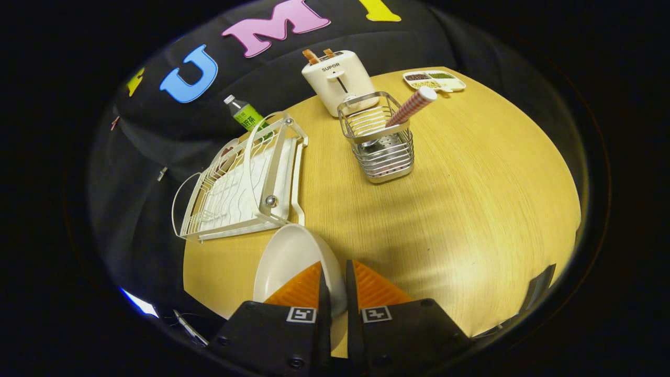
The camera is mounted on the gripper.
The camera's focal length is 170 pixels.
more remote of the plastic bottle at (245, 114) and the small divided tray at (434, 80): the plastic bottle
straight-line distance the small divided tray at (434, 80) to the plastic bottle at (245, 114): 48 centimeters
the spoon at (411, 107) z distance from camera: 10 centimeters
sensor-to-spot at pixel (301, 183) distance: 29 centimeters
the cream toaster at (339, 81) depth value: 25 centimeters
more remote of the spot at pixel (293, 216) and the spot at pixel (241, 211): the spot at pixel (241, 211)
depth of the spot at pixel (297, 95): 55 centimeters
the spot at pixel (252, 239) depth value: 28 centimeters
